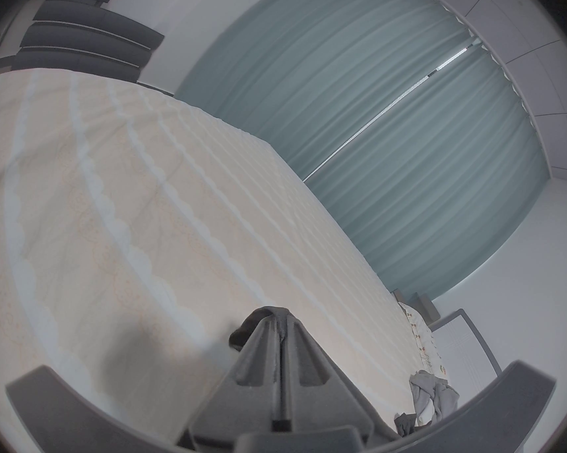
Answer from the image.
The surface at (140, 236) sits 0.108 metres from the camera.
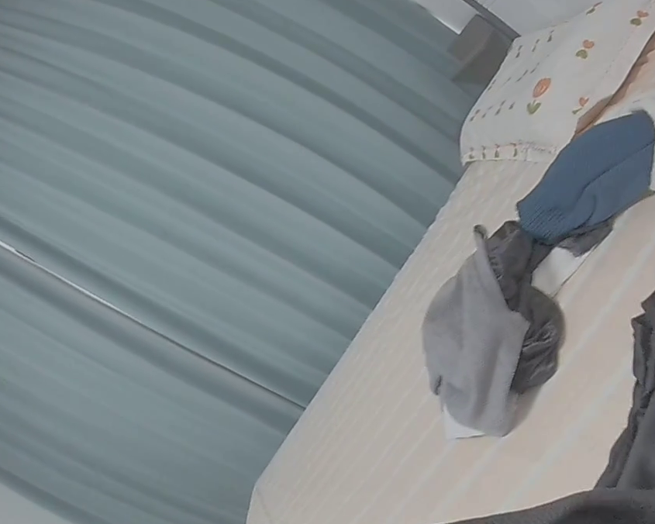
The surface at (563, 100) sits 0.665 metres from the camera.
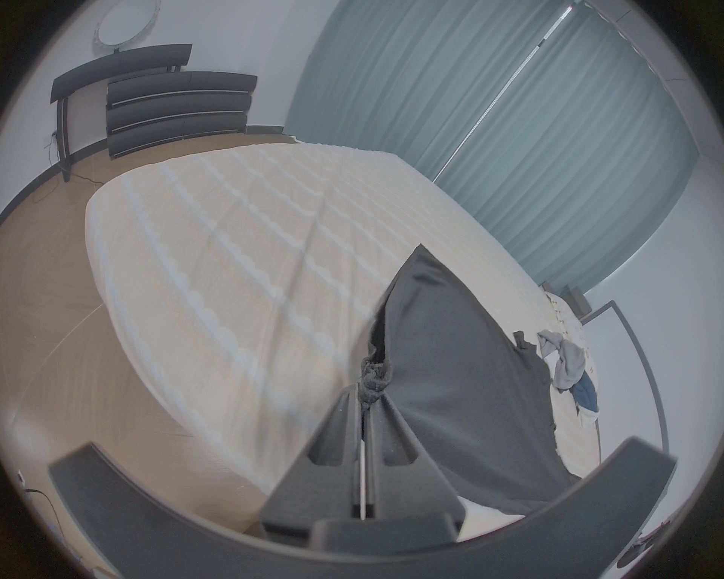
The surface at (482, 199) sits 1.264 metres from the camera.
